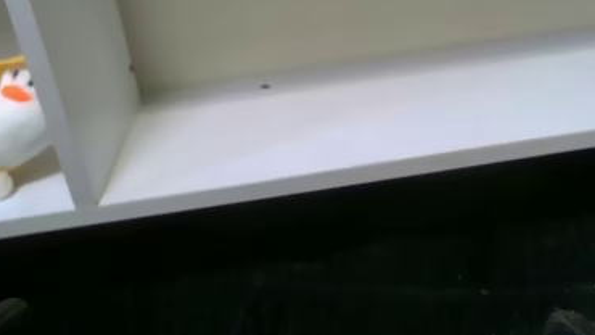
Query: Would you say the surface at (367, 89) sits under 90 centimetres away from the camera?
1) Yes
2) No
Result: 1
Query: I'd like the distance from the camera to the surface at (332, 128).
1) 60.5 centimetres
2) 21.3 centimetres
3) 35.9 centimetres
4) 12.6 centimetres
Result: 3
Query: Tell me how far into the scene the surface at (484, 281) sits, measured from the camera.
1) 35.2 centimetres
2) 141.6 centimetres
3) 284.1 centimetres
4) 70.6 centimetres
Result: 1
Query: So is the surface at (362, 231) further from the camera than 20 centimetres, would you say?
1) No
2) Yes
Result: 2
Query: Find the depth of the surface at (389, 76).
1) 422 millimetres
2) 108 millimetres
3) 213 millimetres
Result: 1
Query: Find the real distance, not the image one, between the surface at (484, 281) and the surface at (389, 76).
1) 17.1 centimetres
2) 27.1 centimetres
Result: 1
